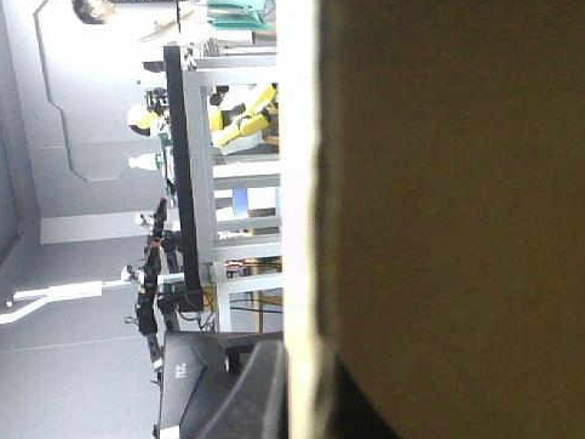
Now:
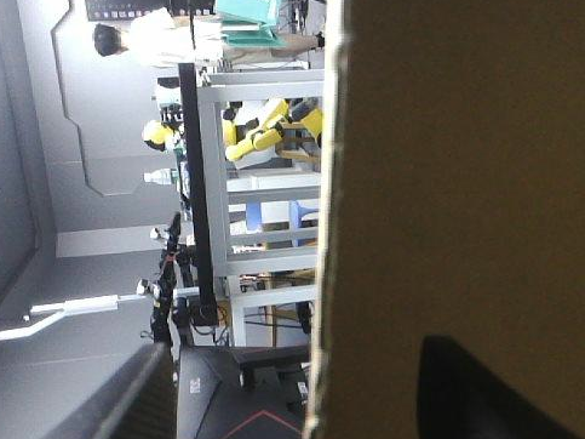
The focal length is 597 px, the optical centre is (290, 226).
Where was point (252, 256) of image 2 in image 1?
[238, 242]
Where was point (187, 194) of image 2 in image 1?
[172, 180]
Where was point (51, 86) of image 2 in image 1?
[34, 69]
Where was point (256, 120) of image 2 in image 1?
[242, 105]
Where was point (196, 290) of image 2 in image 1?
[182, 276]
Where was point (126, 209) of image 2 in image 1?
[111, 195]
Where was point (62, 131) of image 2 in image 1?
[45, 115]
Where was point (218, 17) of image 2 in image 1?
[204, 0]
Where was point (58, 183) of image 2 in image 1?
[42, 168]
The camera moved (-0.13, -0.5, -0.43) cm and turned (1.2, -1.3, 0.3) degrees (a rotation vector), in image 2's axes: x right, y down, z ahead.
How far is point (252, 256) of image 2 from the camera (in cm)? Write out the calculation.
Match in image 1: (238, 242)
Lens distortion: small
With the camera's turn undone = (238, 242) rotated by (-1.2, 1.3, -0.3) degrees = (252, 255)
Disparity in y = 255 - 256 = -1 px, too small to triangulate
Estimated depth ≈ 216.9 cm
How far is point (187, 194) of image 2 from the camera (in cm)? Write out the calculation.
Match in image 1: (172, 180)
Lens distortion: small
With the camera's turn undone = (172, 180) rotated by (-1.2, 1.3, -0.3) degrees = (186, 193)
Disparity in x = 186 - 187 = -1 px, too small to triangulate
Estimated depth ≈ 203.5 cm
